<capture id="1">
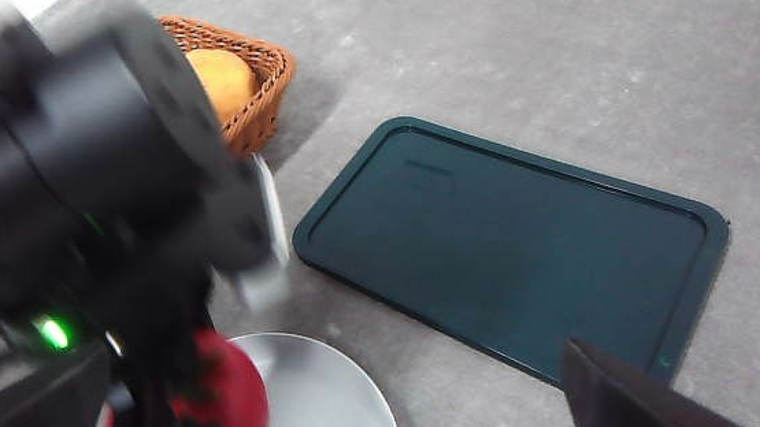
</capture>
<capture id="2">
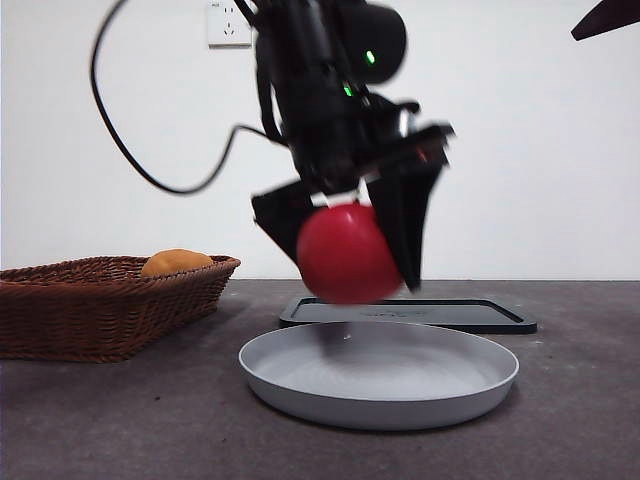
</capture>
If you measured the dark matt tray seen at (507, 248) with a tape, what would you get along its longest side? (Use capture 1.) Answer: 26.6 cm
